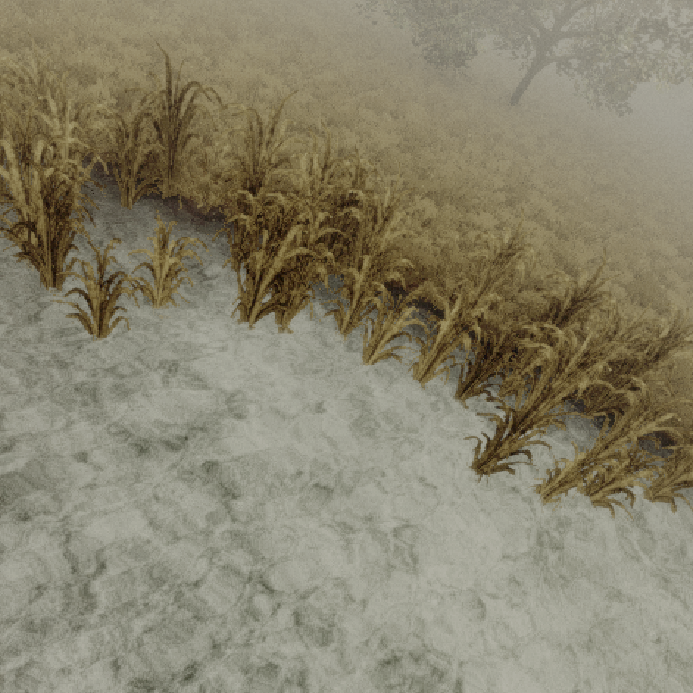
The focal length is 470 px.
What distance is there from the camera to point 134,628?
3621 millimetres

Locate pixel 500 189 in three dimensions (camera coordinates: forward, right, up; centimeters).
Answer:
(1176, 408, 416)

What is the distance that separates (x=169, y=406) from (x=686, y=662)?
5694 mm

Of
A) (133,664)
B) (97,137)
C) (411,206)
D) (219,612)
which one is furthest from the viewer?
(411,206)

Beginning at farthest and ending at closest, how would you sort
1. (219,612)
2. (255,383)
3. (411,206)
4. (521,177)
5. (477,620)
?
1. (521,177)
2. (411,206)
3. (255,383)
4. (477,620)
5. (219,612)

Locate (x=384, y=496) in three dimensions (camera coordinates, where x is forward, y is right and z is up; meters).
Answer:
(4.94, 0.41, -1.50)

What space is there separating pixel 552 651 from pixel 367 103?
12.5 metres

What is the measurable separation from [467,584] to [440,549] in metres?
0.38

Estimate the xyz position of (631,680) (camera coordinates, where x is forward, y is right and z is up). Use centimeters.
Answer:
(450, 267, -307)

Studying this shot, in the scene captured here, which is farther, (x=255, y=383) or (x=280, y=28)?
(x=280, y=28)

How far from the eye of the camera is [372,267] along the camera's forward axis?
17.6 feet

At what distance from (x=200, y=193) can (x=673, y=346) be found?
6832 millimetres

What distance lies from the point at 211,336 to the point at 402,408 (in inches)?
94.8

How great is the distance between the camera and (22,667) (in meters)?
3.31

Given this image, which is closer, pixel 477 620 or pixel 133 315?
pixel 477 620

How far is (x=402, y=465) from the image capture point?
5.25 m

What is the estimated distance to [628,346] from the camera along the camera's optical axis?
6590 mm

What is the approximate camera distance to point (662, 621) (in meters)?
4.98

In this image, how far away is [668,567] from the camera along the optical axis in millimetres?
5433

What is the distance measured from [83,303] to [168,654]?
137 inches

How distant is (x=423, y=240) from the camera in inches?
311

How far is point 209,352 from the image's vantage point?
5.41m

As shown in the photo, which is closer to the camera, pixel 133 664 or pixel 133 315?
pixel 133 664
